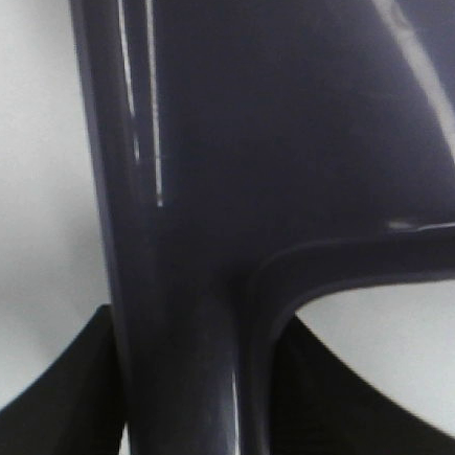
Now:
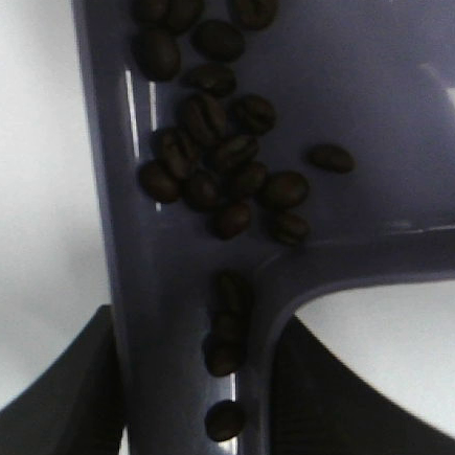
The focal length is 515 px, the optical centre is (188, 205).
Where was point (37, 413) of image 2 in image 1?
on the gripper
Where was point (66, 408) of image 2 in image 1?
on the gripper
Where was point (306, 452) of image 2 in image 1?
on the gripper
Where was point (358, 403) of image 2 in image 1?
on the gripper
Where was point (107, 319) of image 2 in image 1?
on the gripper
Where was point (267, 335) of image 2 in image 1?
on the gripper
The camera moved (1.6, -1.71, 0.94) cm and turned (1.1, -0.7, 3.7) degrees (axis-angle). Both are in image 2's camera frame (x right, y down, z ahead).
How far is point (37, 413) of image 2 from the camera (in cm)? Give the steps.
In image 1: it moves with the camera, so can't triangulate
Depth by eye: about 7.5 cm
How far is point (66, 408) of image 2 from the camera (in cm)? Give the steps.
In image 1: it moves with the camera, so can't triangulate
Depth by eye: about 7.7 cm
